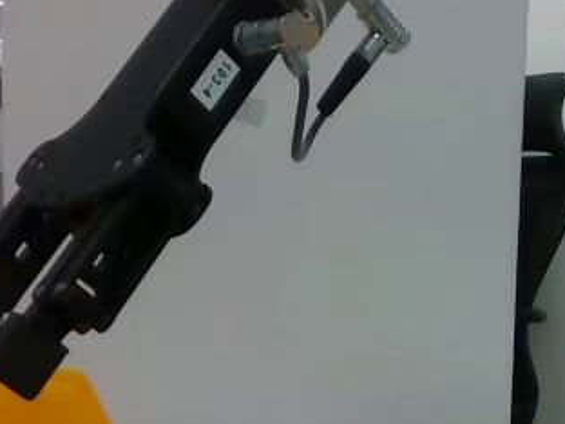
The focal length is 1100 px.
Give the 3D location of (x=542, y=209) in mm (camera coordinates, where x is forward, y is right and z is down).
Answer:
(2164, 511, -5)

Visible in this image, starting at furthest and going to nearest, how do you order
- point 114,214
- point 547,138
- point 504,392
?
1. point 547,138
2. point 504,392
3. point 114,214

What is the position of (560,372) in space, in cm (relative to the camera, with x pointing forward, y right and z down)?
(232.0, 59.2, 34.2)

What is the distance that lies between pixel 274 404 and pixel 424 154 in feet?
0.712

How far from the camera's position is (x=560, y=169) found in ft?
7.085

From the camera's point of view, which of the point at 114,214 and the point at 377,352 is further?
the point at 377,352

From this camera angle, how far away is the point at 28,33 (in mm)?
851

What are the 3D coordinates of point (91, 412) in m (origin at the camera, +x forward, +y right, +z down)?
(0.492, -0.085, 0.090)

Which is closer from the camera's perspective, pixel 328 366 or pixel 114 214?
pixel 114 214

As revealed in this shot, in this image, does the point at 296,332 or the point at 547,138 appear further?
the point at 547,138

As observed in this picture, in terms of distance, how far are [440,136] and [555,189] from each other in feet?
4.717

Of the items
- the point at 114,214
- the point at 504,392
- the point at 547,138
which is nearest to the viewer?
the point at 114,214

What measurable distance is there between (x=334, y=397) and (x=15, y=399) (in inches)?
13.90

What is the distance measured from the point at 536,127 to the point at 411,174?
57.61 inches

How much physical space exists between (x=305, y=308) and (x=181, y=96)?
425mm

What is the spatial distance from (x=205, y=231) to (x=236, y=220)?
25 millimetres

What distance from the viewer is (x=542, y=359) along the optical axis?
2.327m

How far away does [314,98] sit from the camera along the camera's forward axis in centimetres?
80.4

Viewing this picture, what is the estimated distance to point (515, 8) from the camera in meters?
0.775

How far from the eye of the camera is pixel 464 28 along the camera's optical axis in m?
0.780

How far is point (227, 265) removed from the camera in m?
0.825

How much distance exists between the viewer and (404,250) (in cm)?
79.4

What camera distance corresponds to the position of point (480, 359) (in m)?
0.785
